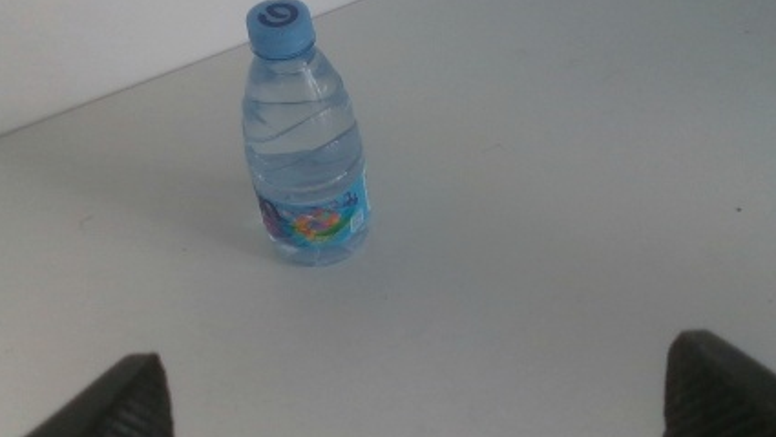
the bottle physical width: 5.9 cm
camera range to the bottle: 41.1 cm
